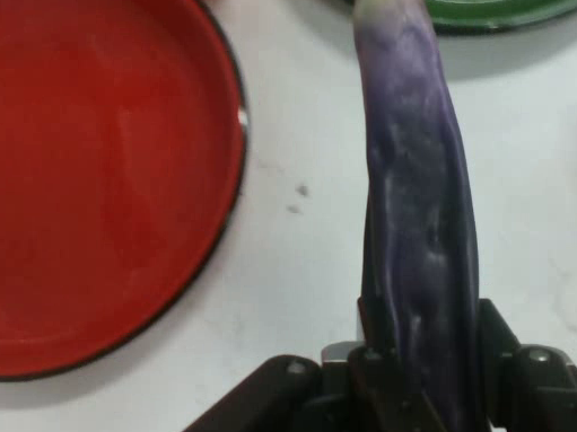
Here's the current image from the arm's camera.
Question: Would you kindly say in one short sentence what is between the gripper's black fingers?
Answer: A long purple eggplant is between the gripper's fingers.

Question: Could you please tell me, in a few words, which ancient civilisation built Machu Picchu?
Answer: The Inca

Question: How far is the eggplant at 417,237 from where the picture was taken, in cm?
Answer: 16.5 cm or so.

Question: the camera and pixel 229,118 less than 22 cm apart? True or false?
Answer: false

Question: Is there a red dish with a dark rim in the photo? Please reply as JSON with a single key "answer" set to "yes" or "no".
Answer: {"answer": "yes"}

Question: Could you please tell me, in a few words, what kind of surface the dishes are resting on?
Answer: A white, slightly marked surface

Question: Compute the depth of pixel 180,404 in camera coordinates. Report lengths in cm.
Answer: Looks like 36.1 cm.

